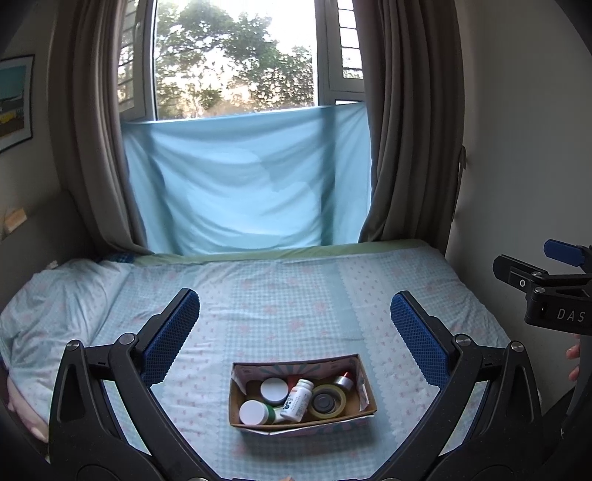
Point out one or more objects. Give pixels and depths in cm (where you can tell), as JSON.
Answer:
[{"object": "pillow", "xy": [55, 295]}, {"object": "blue cloth", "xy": [244, 185], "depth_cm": 110.9}, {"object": "small open cardboard box", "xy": [366, 389], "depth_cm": 40.4}, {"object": "yellow tape roll", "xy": [327, 401], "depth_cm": 41.7}, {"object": "bed", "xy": [296, 295], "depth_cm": 79.5}, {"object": "white pill bottle", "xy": [298, 400], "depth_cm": 39.4}]

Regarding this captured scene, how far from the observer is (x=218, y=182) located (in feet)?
3.58

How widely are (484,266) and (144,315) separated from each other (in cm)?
145.8

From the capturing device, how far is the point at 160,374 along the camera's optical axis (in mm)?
68

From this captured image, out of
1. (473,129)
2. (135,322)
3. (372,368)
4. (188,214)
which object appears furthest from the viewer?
(188,214)

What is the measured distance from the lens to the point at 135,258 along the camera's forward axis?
38.20 inches

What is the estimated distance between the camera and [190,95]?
2.971 feet

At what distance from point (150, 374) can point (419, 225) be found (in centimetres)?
124.6

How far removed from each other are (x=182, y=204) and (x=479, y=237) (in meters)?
1.52

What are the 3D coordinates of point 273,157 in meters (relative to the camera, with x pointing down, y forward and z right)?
(-0.331, 1.054, -0.106)

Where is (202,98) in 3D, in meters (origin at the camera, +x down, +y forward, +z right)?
(-0.625, 0.924, -0.456)

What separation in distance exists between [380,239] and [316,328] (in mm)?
605

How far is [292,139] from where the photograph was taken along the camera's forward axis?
102.2 centimetres

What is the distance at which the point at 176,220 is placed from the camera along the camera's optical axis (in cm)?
118.5

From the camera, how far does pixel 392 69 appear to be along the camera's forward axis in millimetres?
679

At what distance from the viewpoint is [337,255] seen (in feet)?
3.22

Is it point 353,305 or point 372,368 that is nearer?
point 372,368

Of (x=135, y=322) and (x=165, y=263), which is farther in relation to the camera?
(x=165, y=263)
